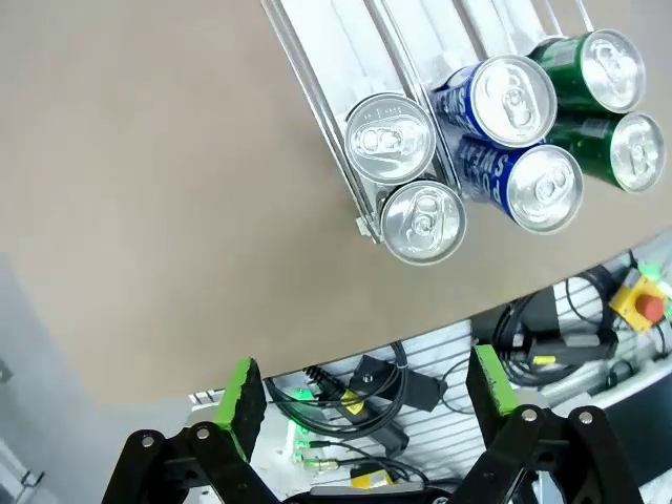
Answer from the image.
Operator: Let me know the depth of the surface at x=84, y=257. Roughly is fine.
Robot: approx. 39 centimetres
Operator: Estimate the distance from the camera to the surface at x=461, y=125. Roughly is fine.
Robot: approx. 22 centimetres
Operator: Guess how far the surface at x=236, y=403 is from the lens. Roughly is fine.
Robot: approx. 12 centimetres
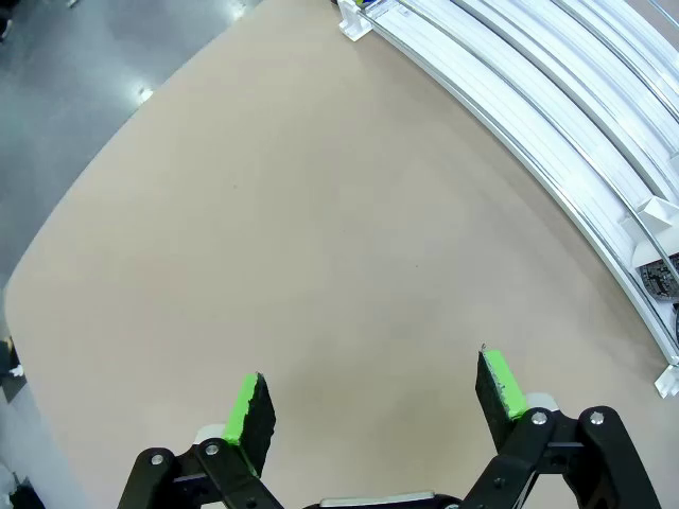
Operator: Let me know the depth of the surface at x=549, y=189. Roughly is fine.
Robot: approx. 23 centimetres
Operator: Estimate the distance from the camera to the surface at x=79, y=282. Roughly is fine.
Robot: approx. 30 centimetres
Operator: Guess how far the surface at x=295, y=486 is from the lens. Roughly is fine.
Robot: approx. 24 centimetres
